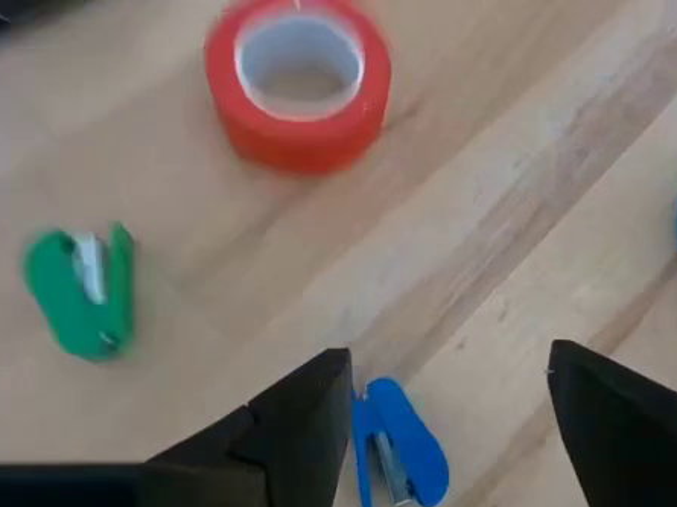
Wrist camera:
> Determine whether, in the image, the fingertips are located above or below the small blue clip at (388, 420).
above
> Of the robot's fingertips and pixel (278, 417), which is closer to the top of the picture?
the robot's fingertips
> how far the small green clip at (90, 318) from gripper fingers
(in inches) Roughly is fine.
4 inches
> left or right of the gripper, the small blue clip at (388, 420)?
left
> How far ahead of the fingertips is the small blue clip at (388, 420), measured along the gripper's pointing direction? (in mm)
26 millimetres
